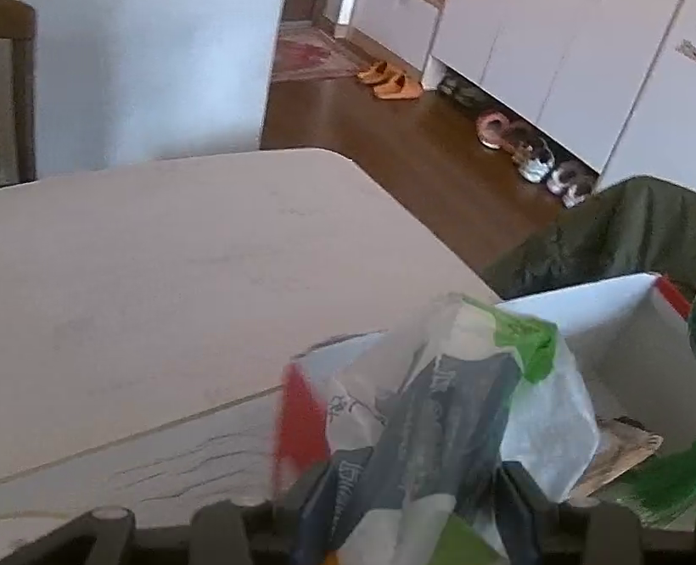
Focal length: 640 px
The spot at pixel x=88, y=0 has a depth from the camera of 103 cm.
Seen from the camera, the spot at pixel x=23, y=204 lies at a depth of 50 cm.
Out of the spot at pixel x=577, y=428 and the spot at pixel x=580, y=248, the one further from the camera is the spot at pixel x=580, y=248.
In this image, the depth of the spot at pixel x=369, y=181 is roughly 63 cm.
Seen from the camera, the spot at pixel x=365, y=487 lies at a depth of 13 cm.
The spot at pixel x=135, y=142 lies at roughly 130 cm from the camera.
